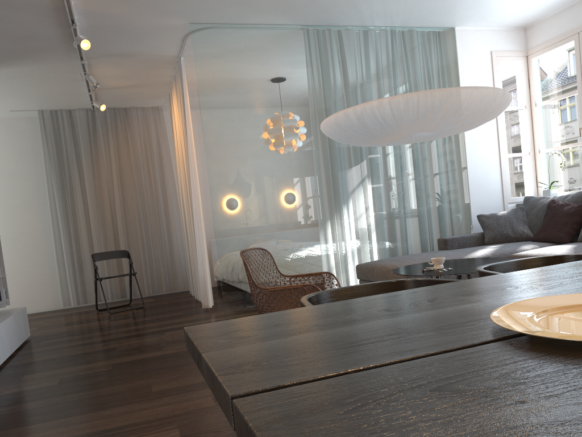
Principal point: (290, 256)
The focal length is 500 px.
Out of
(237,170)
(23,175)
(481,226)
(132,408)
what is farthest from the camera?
(23,175)

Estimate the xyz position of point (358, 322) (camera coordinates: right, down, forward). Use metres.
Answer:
(0.13, 0.13, 0.99)

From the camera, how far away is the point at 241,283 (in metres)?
4.81

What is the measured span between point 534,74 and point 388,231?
21125 millimetres

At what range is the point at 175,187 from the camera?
24.5 ft

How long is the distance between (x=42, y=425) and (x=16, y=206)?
5.48 meters

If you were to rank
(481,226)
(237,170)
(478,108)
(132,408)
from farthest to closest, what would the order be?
(481,226) > (237,170) > (478,108) > (132,408)

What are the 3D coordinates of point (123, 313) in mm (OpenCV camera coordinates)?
(-2075, 705, 6231)

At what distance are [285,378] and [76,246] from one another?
23.1ft

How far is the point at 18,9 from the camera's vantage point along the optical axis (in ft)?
13.0

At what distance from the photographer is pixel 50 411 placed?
2772 millimetres

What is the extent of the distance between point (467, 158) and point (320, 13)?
2.23m

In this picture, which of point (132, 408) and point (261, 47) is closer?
point (132, 408)

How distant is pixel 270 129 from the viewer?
15.9 ft

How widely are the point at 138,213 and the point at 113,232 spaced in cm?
46

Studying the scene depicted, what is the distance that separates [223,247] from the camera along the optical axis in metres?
4.74

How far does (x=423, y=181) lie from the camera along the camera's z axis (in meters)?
5.40

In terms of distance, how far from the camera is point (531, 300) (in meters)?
0.94

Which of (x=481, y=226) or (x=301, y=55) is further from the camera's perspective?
(x=481, y=226)

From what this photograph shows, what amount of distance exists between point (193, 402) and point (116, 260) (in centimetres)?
508

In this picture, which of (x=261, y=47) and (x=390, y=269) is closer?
(x=390, y=269)

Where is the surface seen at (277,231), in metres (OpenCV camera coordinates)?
(-0.14, -0.24, 4.90)

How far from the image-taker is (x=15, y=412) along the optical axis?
2.83 meters
